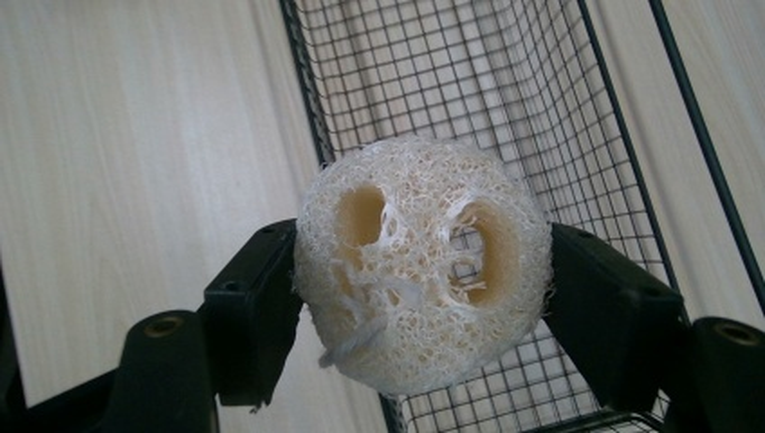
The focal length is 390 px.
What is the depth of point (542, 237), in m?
0.087
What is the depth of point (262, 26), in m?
0.280
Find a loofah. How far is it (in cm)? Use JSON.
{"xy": [415, 323], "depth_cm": 8.0}
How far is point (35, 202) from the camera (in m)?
0.273
